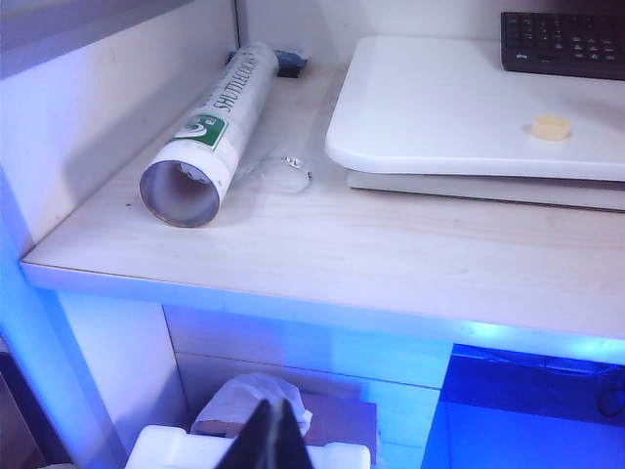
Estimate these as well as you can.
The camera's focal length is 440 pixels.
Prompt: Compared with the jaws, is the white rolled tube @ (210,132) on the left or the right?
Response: left

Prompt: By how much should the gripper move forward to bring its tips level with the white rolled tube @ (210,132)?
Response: 342 millimetres

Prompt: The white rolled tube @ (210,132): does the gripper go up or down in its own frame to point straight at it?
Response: down

